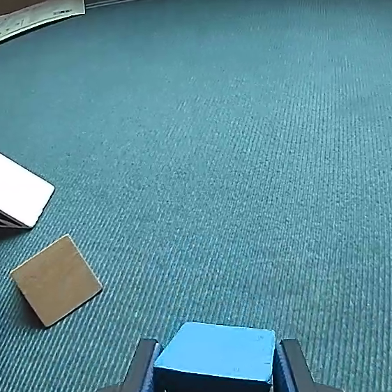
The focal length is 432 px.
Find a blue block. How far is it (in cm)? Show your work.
Location: (217, 363)
Endpoints: (156, 358), (271, 371)
Size in the image = √((271 - 156)² + (371 - 358)²) = 116 px
True size ≈ 3.0 cm
Depth = focal length · true size / size in the image = 432 · 3.0 / 116 = 11.2 cm
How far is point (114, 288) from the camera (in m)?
0.172
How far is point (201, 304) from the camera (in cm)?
16.3
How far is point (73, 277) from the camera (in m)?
0.168
